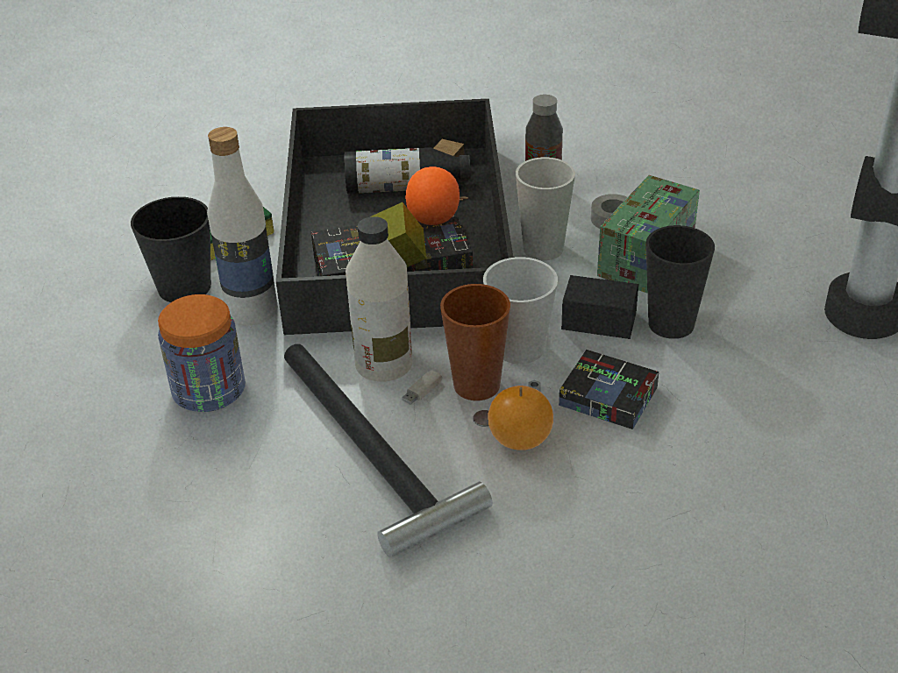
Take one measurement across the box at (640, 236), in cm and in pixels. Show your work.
Actual size ≈ 14.4 cm
Edges: (608, 279), (679, 184)
Size in pixels = √((679 − 608)² + (279 − 184)²) = 119 px
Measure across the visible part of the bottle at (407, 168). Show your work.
Actual size ≈ 15.8 cm
Edges: (344, 172), (469, 166)
Size in pixels = √((469 − 344)² + (172 − 166)²) = 125 px
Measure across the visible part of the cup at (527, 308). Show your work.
Actual size ≈ 11.0 cm
Edges: (514, 257), (540, 355)
Size in pixels = √((540 − 514)² + (355 − 257)²) = 101 px
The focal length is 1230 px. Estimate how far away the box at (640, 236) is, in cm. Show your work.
Distance = focal length × actual size / size in pixels = 1230 × 14.4 / 119 = 148.8 cm
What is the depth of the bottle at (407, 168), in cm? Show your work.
Distance = focal length × actual size / size in pixels = 1230 × 15.8 / 125 = 155.5 cm
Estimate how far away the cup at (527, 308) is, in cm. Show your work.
Distance = focal length × actual size / size in pixels = 1230 × 11.0 / 101 = 134.0 cm
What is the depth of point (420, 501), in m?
1.15
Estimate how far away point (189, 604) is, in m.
1.09
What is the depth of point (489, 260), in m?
1.47
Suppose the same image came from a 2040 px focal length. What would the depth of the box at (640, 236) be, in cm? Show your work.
Distance = focal length × actual size / size in pixels = 2040 × 14.4 / 119 = 246.9 cm
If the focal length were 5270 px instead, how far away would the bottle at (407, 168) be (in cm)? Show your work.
Distance = focal length × actual size / size in pixels = 5270 × 15.8 / 125 = 666.1 cm
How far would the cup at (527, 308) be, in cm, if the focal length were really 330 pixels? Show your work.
Distance = focal length × actual size / size in pixels = 330 × 11.0 / 101 = 35.9 cm
